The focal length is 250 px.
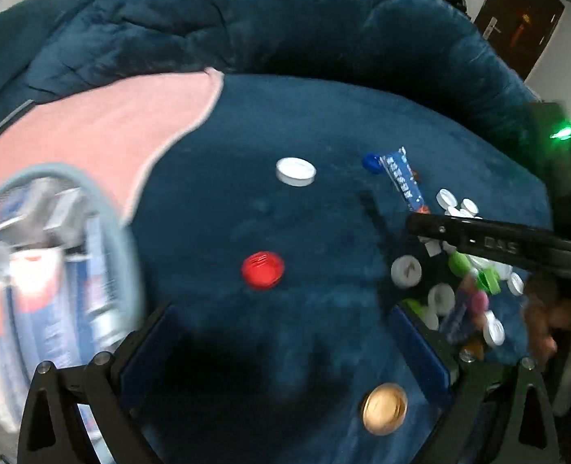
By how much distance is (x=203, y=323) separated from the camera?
161 millimetres

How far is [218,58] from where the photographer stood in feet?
1.156

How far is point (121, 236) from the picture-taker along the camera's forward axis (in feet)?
0.379

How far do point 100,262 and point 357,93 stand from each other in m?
0.452

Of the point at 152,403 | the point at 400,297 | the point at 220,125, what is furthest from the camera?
the point at 220,125

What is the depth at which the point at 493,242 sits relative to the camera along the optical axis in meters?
0.105

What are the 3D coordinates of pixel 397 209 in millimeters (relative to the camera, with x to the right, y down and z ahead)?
(122, -24, 253)

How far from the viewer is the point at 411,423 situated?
13.9 centimetres

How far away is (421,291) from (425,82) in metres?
0.420

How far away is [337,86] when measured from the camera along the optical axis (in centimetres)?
39.2

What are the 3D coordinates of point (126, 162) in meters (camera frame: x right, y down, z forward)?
(-0.171, -0.074, 0.223)

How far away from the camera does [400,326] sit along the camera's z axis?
93 millimetres

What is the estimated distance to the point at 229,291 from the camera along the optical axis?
0.581ft

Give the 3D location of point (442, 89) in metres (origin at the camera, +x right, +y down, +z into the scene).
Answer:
(0.321, -0.293, 0.377)

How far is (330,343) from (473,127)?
0.586 metres

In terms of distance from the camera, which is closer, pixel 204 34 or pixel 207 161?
pixel 207 161

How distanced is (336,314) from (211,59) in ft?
1.441

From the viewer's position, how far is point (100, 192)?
0.124 metres

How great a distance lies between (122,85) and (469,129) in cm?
73.5

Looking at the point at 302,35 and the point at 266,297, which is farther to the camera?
the point at 302,35

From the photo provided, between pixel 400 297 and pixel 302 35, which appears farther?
pixel 302 35

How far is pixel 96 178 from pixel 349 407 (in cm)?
31.2

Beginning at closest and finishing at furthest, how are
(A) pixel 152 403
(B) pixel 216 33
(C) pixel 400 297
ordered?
(A) pixel 152 403 → (C) pixel 400 297 → (B) pixel 216 33
